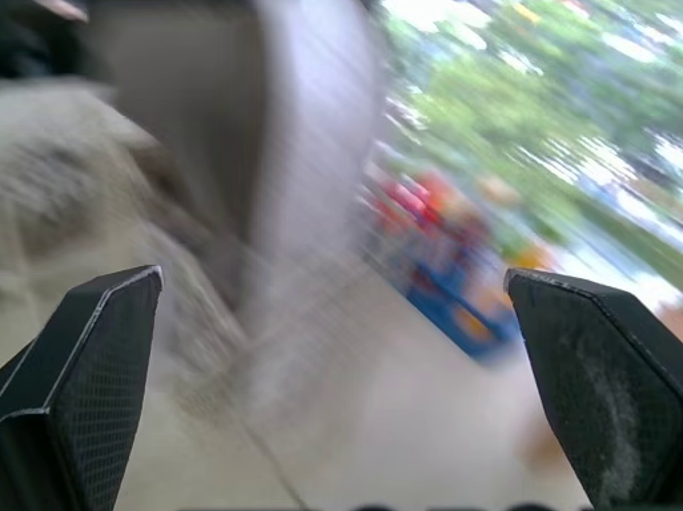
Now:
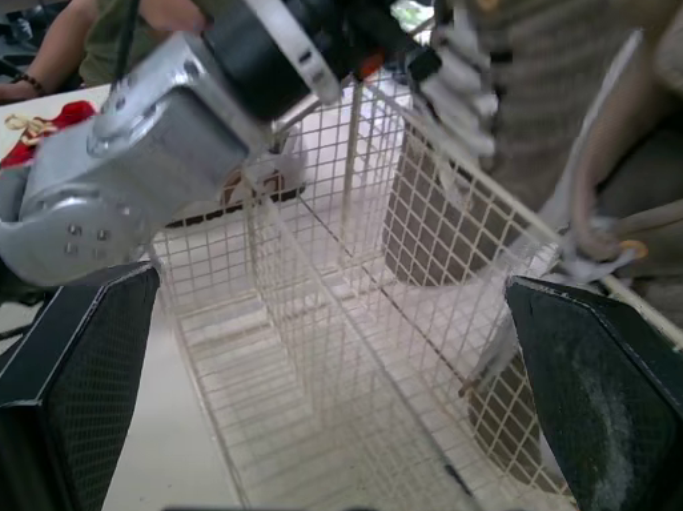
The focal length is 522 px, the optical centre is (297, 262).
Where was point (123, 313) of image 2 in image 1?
on the gripper
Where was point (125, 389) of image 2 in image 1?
on the gripper
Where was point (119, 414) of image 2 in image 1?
on the gripper
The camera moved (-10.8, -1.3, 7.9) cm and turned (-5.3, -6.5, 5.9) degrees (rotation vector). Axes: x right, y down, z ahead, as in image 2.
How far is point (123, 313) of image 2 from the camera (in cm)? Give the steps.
Same point in image 1: it moves with the camera, so can't triangulate
Depth by eye ≈ 8.3 cm
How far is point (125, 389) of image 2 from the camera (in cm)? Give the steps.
Same point in image 1: it moves with the camera, so can't triangulate
Depth by eye ≈ 8.3 cm
